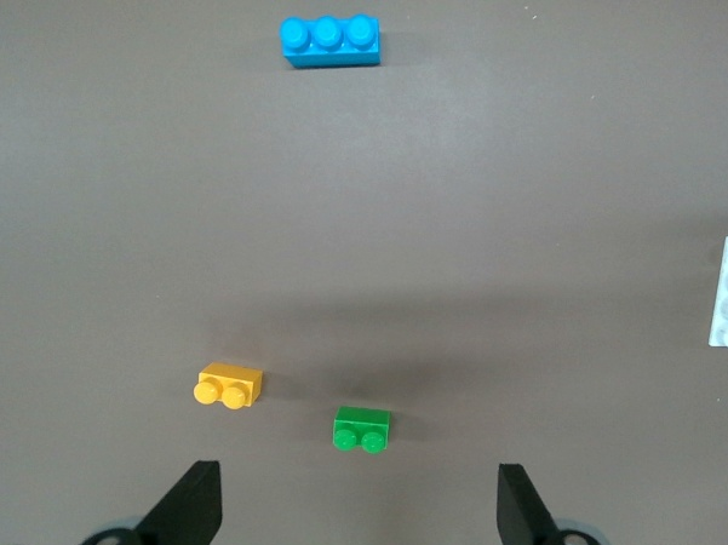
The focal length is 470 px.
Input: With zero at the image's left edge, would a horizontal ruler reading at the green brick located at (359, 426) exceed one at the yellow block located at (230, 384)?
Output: yes
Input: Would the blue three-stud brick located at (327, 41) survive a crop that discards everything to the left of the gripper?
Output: no
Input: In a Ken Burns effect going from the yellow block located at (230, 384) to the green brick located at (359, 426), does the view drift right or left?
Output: right
